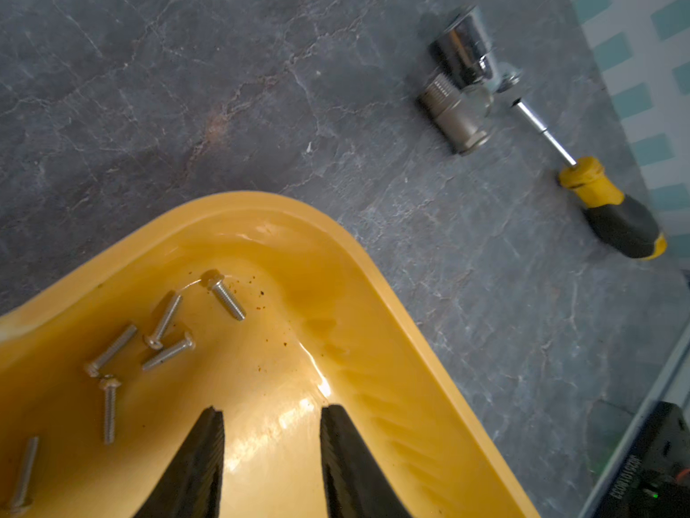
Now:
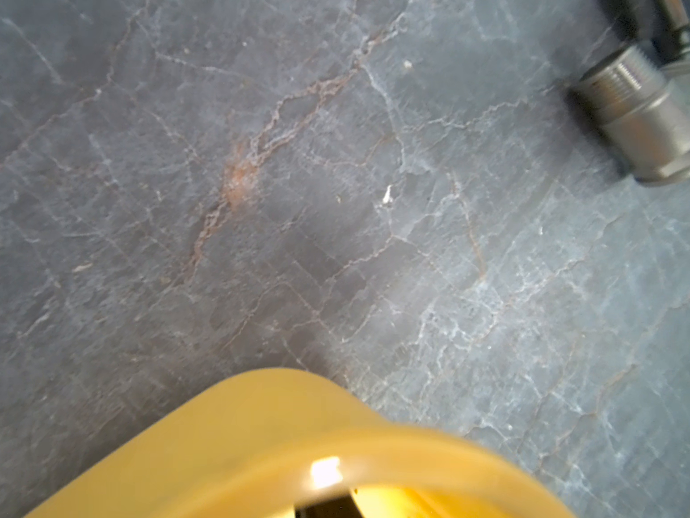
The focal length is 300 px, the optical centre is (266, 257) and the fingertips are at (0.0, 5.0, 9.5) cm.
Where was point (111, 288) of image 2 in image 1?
[131, 185]
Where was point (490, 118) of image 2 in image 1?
[370, 110]
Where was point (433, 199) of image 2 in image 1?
[338, 153]
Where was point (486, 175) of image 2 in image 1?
[370, 142]
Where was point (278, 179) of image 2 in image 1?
[240, 130]
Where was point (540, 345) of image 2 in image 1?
[411, 251]
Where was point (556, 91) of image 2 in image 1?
[408, 99]
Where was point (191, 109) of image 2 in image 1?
[184, 83]
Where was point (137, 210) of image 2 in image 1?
[149, 138]
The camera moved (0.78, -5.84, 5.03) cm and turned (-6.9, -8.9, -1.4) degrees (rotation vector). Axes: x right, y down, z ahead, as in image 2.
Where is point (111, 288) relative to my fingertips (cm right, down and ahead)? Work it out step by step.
In image 1: (131, 185)
Lens distortion: small
With the camera's turn undone = (131, 185) rotated by (6.9, 8.9, 1.4) degrees = (182, 148)
Shift in y = 148 - 288 = -140 px
Pixels from centre = 148 - 257 = -109 px
Depth = (focal length * move down - pixels from centre * move ahead) / shift = (300 * (-5.84) - (-109) * 5.03) / (-140) = (-1752 - (-548.27)) / (-140) = -1203.73 / (-140) = 8.6 cm
Right of the camera = (x - centre x) * depth / focal length = (111 - 266) * 8.6 / 300 = -4.4 cm
Down from the camera = (y - centre y) * depth / focal length = (288 - 257) * 8.6 / 300 = 0.9 cm
From the fingertips = (right, down, depth) - fingertips = (-4.4, 0.9, 8.6) - (0.0, 5.0, 9.5) = (-4.4, -4.1, -0.9) cm
If I closed now, would that point be between the fingertips? no
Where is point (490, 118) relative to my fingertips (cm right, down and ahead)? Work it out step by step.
In image 1: (370, 110)
Lens distortion: small, but non-square pixels can throw off triangulation
Depth: about 12.3 cm
Right of the camera: about 9.2 cm
Down from the camera: about -5.3 cm
From the fingertips = (right, down, depth) - fingertips = (9.2, -5.3, 12.3) - (0.0, 5.0, 9.5) = (9.2, -10.3, 2.8) cm
If I closed now, would that point be between the fingertips? no
